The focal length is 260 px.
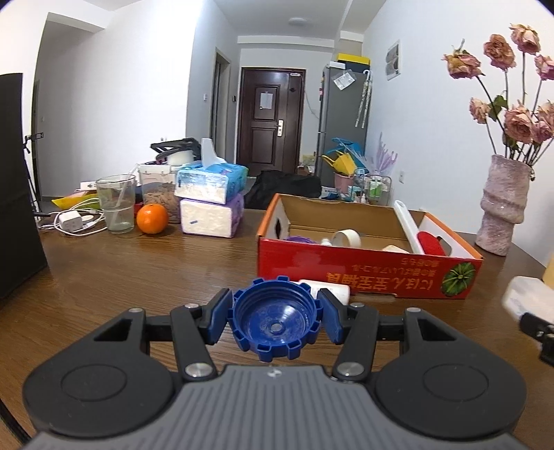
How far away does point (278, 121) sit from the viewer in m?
4.407

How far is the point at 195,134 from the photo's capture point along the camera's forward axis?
2784 millimetres

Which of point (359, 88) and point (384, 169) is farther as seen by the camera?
point (359, 88)

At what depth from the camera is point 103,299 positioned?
0.268 metres

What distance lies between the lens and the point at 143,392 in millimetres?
46

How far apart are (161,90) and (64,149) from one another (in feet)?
5.890

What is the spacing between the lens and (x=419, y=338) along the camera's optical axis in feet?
0.233

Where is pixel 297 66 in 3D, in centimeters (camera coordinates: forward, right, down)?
(393.4, 38.5, -292.9)

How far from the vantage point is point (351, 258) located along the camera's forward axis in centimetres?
30.2

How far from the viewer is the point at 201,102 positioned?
2775mm

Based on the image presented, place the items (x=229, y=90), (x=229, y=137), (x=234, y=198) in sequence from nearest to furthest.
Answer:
(x=234, y=198), (x=229, y=90), (x=229, y=137)

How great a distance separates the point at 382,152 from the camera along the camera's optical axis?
2226mm

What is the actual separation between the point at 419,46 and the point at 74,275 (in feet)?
6.981

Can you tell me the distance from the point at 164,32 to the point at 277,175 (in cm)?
220.7

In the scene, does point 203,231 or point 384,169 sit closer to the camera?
point 203,231

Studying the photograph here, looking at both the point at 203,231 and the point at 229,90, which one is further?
the point at 229,90

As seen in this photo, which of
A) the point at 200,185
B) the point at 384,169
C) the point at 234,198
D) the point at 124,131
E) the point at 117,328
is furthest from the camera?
the point at 124,131

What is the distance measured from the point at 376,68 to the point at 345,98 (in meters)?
0.540

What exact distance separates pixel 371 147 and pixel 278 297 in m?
2.791

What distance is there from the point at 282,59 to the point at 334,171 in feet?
8.678

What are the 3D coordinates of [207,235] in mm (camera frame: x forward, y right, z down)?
(475, -129, 9)

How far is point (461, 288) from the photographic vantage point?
0.305 metres

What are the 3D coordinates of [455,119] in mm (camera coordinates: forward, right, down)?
(1020, 934, -580)
